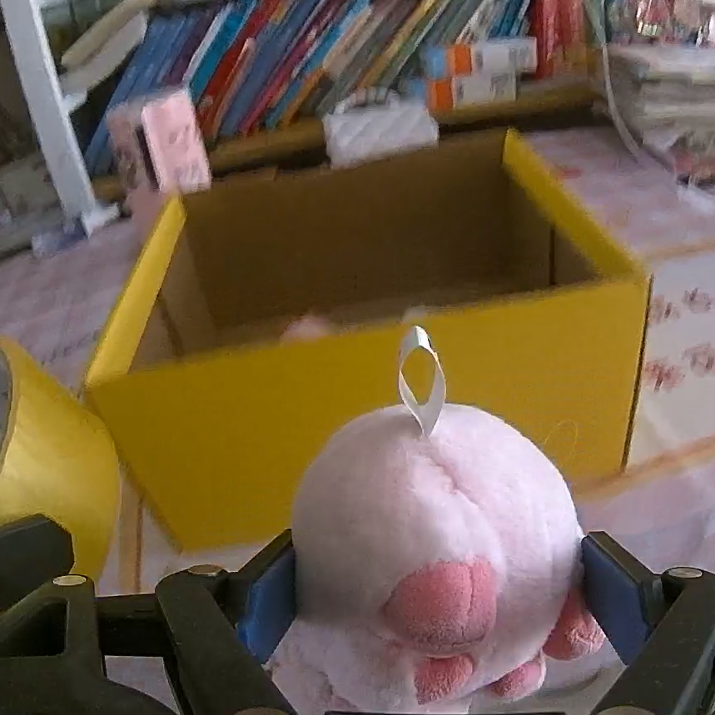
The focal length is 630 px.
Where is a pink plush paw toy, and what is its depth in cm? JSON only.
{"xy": [439, 542], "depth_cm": 9.9}
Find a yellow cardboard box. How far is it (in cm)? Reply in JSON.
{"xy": [462, 234], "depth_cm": 44.2}
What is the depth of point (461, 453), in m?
0.111
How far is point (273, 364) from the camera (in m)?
0.233
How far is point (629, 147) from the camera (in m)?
0.684
